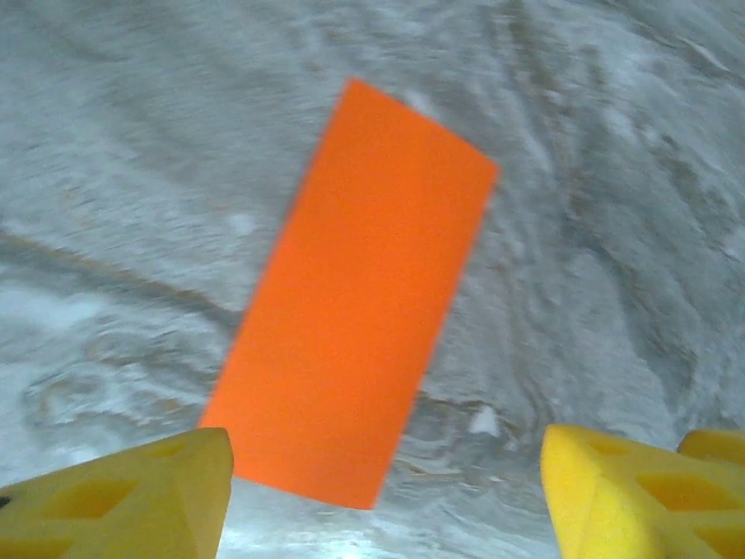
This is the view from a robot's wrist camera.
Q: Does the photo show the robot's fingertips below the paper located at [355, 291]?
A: Yes.
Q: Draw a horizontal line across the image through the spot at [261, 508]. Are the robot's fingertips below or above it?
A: In the image, the robot's fingertips are above the spot at [261, 508].
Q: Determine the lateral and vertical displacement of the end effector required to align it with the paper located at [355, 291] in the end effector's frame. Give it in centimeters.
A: The gripper should go 1.4 cm to the left and 3.3 cm down.
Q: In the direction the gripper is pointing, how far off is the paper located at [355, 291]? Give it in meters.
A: 0.138 m or so.
